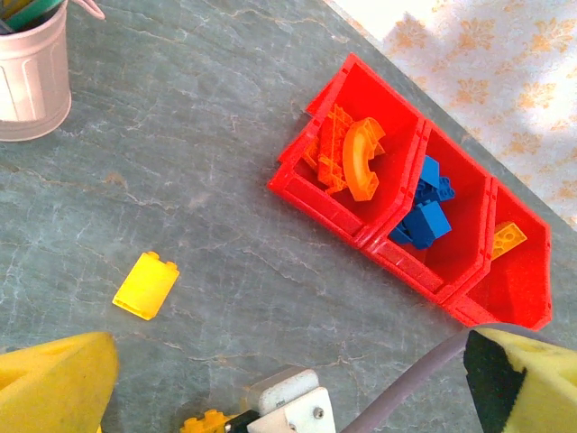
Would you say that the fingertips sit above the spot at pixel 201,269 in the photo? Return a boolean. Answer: false
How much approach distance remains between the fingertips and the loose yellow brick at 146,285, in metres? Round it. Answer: 0.14m
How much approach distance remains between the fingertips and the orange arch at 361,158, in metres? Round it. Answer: 0.30m
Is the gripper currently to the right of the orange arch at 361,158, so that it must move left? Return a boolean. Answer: false
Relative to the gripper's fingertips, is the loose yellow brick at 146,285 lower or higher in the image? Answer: higher
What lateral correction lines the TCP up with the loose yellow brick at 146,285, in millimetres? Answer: left by 105mm
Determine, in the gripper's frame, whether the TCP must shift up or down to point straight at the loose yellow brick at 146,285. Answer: down
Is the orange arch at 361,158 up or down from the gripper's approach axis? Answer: down
